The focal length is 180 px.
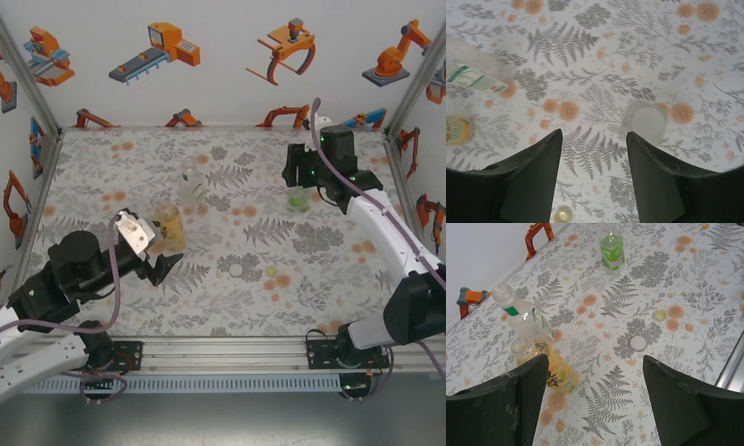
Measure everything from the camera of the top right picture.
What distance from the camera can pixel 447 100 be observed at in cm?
41.6

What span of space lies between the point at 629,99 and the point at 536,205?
290 mm

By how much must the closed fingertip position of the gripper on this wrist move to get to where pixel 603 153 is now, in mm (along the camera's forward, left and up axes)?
(201, -16, -63)

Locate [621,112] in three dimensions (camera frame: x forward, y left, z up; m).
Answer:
(0.353, -0.049, -0.004)

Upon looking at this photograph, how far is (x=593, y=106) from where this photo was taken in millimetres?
362

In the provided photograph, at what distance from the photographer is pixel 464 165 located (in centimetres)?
39.3

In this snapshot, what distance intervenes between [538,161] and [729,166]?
13.86 inches

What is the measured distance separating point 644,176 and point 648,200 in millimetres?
12

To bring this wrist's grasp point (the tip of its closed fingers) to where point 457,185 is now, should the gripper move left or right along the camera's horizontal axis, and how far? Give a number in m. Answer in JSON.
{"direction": "left", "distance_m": 0.031}

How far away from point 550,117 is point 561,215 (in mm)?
191

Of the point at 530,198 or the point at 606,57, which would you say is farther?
the point at 606,57

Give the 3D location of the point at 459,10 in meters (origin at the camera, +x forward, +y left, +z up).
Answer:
(0.436, 0.326, 0.242)

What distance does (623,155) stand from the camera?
344 mm

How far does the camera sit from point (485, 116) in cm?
39.6

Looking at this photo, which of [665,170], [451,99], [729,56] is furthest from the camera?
[451,99]

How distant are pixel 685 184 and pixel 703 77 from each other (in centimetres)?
34.3

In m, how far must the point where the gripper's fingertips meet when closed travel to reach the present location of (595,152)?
0.21

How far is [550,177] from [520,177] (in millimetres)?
45

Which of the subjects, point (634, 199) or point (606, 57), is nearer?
point (634, 199)

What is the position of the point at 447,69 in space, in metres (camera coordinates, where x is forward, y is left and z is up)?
(0.269, 0.220, 0.062)

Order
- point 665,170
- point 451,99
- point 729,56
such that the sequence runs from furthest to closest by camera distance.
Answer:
point 451,99 → point 729,56 → point 665,170

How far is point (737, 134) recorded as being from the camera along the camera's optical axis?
318 millimetres

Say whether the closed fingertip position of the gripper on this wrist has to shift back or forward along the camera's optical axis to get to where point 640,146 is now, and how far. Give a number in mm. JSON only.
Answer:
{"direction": "back", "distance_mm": 43}

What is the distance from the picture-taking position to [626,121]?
35.0 centimetres

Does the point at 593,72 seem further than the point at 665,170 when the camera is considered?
Yes

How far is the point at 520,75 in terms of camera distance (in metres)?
0.39

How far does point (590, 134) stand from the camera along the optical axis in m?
0.36
